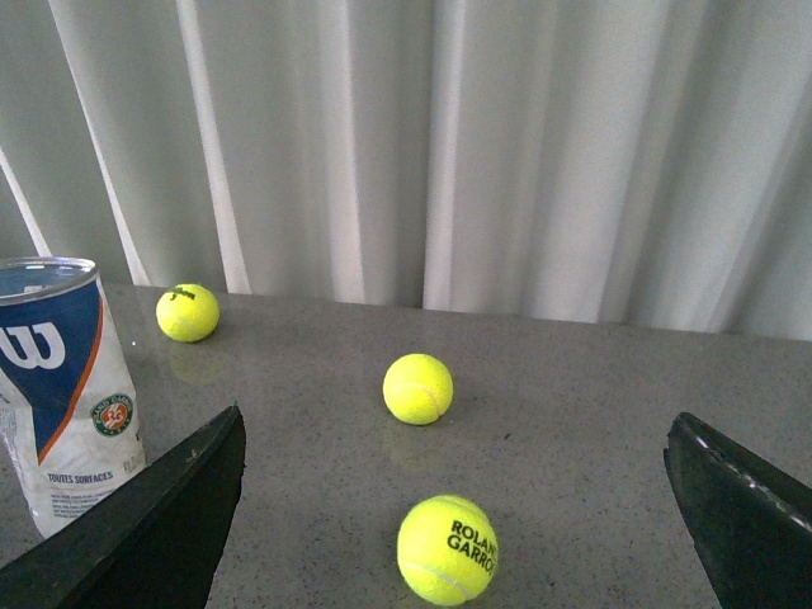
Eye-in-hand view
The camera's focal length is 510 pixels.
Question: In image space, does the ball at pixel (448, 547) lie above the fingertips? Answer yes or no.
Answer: no

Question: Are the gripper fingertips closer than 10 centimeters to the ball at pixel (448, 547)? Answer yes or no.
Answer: no

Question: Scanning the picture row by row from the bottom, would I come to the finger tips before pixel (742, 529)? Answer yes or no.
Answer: no

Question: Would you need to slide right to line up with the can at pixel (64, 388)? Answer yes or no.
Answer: no

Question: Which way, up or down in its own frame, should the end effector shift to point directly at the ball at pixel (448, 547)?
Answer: down

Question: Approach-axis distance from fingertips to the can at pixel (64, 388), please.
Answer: approximately 15.1 centimeters

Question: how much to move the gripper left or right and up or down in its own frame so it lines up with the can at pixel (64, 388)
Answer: left: 20.7 centimeters, then down: 11.4 centimeters

